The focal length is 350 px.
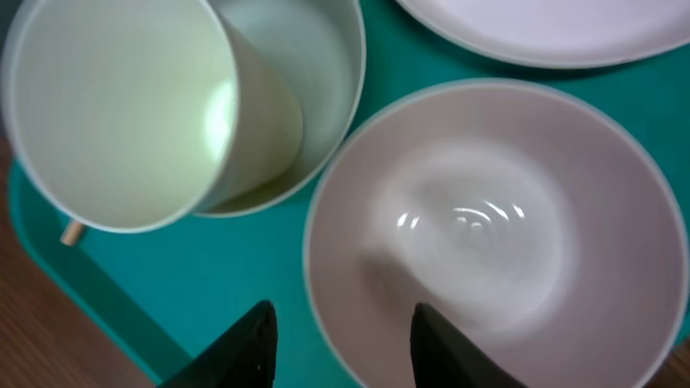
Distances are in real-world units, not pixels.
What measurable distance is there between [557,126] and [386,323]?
10.2 cm

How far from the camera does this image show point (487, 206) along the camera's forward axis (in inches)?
5.93

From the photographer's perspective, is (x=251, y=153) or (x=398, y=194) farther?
(x=398, y=194)

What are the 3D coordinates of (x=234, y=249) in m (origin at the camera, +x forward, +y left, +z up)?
(0.187, 0.058, -0.030)

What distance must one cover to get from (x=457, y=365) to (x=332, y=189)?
83 mm

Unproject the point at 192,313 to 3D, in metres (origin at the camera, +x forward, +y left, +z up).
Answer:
(0.194, 0.083, -0.067)

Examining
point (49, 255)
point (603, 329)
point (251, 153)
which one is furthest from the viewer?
point (49, 255)

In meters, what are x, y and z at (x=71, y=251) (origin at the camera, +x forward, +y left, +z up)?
(0.200, 0.156, -0.034)

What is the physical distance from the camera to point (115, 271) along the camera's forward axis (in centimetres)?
20.2

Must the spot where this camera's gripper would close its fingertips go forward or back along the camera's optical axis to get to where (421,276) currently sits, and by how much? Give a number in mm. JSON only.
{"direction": "forward", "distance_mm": 63}

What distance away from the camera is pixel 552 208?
143mm

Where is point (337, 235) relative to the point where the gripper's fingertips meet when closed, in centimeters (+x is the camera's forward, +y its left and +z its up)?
(5.0, 0.2, 1.7)

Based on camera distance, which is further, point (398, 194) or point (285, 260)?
point (285, 260)

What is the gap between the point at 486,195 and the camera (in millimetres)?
150

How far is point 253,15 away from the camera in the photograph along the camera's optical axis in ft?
0.56

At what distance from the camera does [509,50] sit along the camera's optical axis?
143 millimetres

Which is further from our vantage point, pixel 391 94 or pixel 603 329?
pixel 391 94

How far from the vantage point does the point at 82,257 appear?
20.1cm

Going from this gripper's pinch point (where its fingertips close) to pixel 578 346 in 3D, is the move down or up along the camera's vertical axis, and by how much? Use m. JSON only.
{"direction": "down", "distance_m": 0.022}

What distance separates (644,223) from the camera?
11.7 cm

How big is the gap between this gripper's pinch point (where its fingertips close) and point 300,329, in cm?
9.6

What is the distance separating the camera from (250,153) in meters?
0.10

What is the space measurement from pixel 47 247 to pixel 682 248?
287 millimetres

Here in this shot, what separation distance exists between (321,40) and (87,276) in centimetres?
18.2

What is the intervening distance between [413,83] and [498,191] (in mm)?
63

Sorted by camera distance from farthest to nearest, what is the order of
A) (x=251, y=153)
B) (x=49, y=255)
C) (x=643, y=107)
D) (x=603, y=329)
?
(x=49, y=255) → (x=643, y=107) → (x=603, y=329) → (x=251, y=153)

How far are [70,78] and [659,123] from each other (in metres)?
0.22
